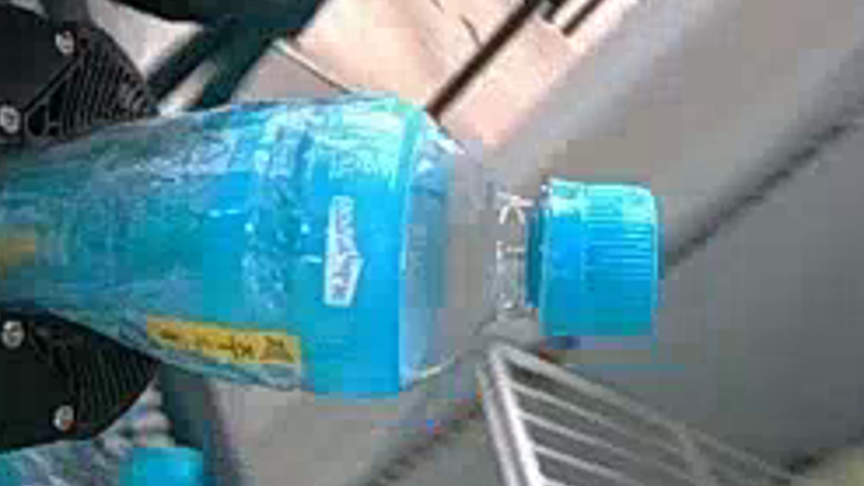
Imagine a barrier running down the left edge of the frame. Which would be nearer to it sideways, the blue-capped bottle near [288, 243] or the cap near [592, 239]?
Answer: the blue-capped bottle
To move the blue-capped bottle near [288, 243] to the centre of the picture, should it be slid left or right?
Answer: right
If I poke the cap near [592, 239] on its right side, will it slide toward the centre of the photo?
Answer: yes
